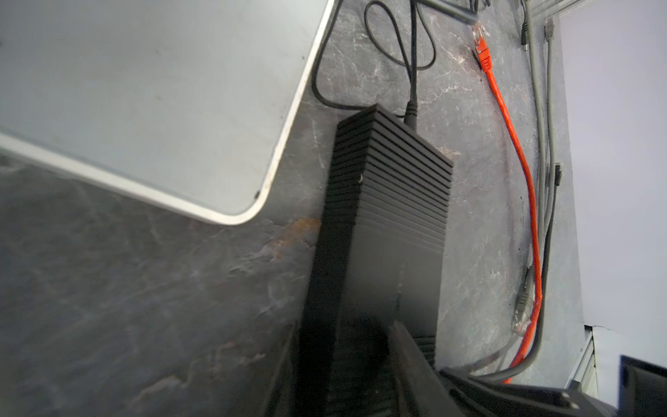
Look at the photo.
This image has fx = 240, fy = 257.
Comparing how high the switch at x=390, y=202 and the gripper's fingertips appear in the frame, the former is higher.
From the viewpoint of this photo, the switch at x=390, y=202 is 0.109 m away.
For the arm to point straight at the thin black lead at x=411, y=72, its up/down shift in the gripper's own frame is 0.092 m up.
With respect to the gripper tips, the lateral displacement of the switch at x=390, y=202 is 0.026 m to the right.
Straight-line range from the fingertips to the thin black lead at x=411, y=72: 0.161 m.
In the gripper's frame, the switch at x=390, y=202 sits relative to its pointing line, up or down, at 0.040 m up.
